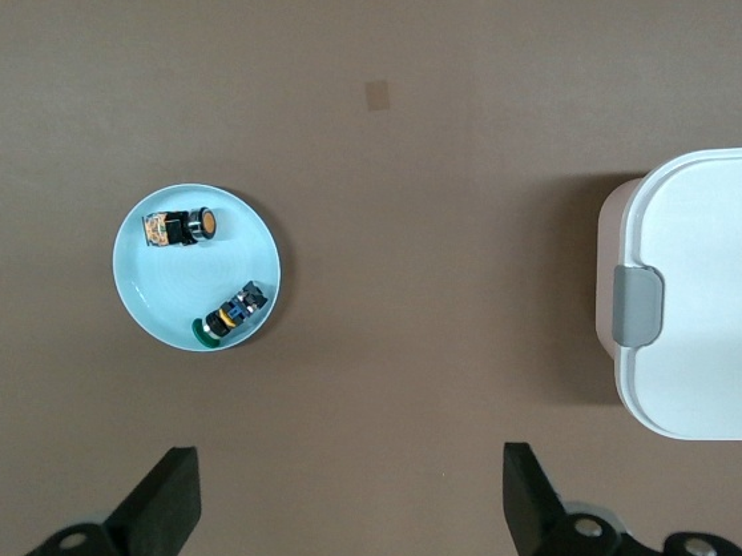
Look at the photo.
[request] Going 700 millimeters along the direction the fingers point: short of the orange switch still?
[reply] no
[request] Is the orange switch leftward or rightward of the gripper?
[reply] left
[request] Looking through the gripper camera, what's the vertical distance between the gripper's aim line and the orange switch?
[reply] 61 millimeters up
